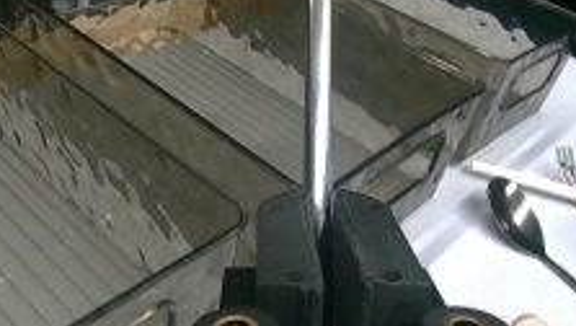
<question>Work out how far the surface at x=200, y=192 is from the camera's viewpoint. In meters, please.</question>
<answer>~0.204 meters.</answer>
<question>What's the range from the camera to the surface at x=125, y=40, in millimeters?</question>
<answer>~427 millimeters.</answer>
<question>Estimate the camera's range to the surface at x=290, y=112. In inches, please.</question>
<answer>~15.5 inches.</answer>
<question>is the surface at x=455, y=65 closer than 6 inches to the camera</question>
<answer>No.</answer>
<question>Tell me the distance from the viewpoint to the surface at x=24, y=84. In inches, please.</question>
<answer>~10.5 inches.</answer>
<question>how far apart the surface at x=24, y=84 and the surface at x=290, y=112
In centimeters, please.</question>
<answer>~18.0 centimeters.</answer>
